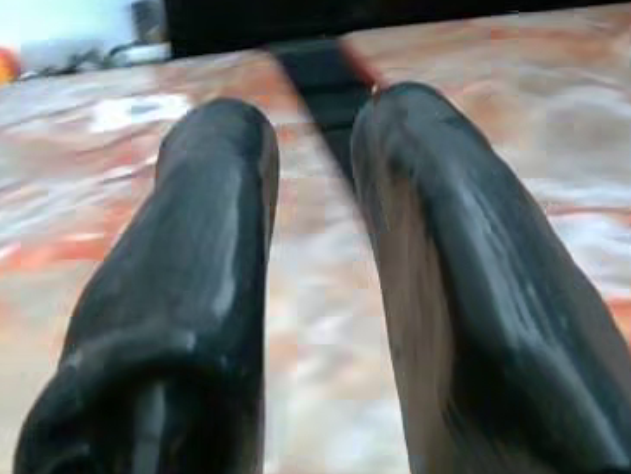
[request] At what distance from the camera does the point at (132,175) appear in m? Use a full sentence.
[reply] From the look of it, the point at (132,175) is 0.578 meters from the camera.
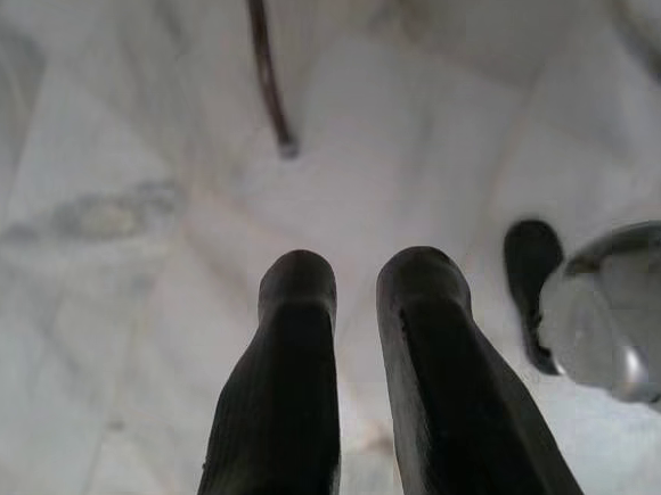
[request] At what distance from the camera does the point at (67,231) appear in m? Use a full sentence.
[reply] From the look of it, the point at (67,231) is 0.750 meters from the camera.
